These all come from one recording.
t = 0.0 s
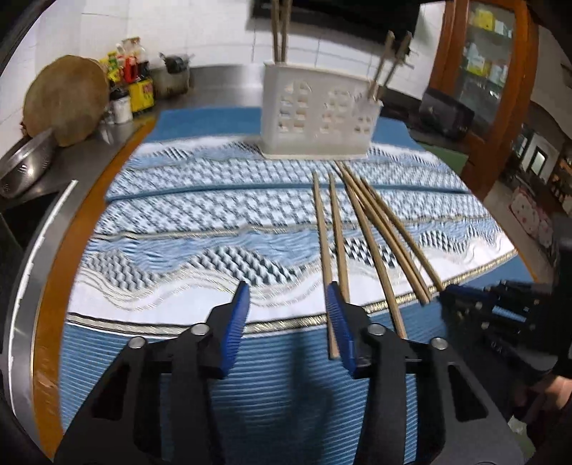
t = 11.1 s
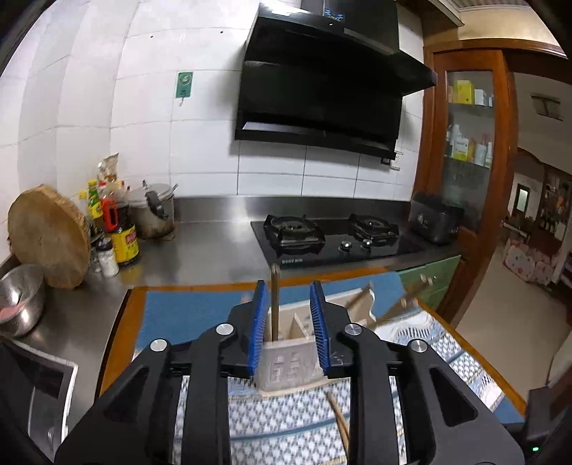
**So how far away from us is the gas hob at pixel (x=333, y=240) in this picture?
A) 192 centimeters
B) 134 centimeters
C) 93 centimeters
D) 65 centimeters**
C

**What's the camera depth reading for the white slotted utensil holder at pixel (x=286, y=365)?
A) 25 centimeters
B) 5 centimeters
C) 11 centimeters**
A

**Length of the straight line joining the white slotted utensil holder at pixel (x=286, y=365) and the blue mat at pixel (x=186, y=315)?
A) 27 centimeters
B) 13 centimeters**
A

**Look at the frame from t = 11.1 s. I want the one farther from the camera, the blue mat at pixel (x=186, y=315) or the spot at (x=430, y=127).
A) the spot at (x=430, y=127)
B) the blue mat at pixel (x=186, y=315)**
A

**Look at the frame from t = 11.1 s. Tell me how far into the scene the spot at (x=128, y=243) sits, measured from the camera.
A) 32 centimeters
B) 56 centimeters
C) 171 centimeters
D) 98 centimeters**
B

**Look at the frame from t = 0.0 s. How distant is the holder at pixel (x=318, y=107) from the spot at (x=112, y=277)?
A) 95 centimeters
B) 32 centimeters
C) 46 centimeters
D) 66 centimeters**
B

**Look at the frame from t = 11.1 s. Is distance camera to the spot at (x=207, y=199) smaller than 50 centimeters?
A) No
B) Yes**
A

